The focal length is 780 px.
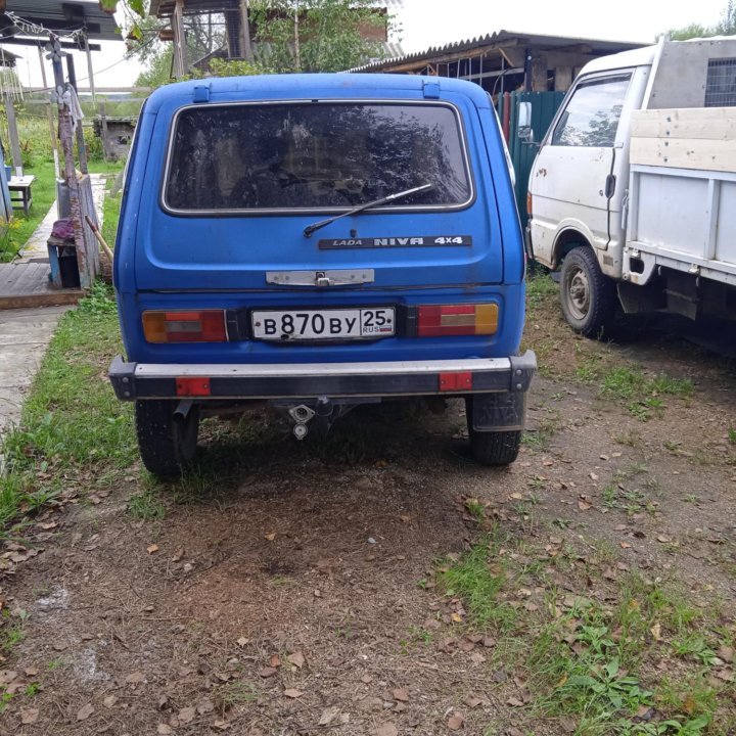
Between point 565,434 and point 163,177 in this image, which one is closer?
point 163,177

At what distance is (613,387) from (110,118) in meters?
23.8

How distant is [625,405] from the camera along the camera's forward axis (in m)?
5.14

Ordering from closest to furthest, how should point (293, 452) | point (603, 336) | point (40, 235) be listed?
point (293, 452) → point (603, 336) → point (40, 235)

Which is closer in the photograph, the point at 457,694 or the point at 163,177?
the point at 457,694

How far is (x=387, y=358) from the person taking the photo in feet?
11.3

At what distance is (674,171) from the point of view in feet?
16.4

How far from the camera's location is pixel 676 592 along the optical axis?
10.1 feet

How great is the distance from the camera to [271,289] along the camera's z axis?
3.33 meters

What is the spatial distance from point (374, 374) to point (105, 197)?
14038 mm

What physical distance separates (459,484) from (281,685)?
1630 mm

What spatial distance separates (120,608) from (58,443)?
175 cm

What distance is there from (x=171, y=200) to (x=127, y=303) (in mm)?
484

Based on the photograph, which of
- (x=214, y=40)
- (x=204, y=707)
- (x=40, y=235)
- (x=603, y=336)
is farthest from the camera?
(x=214, y=40)

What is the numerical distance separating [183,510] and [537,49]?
29.4ft

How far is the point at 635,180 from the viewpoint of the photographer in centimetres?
551

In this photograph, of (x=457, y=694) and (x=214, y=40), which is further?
(x=214, y=40)

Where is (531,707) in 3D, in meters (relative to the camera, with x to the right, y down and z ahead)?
(0.52, 1.09, 2.51)

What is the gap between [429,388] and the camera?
3373 mm

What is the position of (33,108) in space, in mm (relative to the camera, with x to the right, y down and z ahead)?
(-11655, -9022, 27141)

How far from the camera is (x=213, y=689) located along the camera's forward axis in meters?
2.61

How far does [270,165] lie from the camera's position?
347 cm

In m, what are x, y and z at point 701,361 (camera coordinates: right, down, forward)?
(2.54, -0.05, 5.94)
